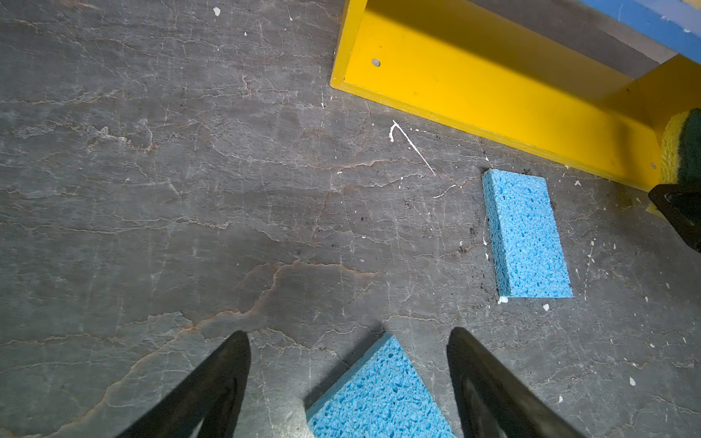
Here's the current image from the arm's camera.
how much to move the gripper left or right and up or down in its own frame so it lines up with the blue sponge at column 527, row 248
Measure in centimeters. 17.7 centimeters right, 5.4 centimeters down
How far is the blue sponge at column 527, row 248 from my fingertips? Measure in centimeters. 22.9 centimeters
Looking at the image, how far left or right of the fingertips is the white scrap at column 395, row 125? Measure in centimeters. 5.1 centimeters right
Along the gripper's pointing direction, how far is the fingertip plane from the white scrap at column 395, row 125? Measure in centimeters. 20.6 centimeters
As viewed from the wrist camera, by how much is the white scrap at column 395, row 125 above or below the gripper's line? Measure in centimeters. 4.5 centimeters up
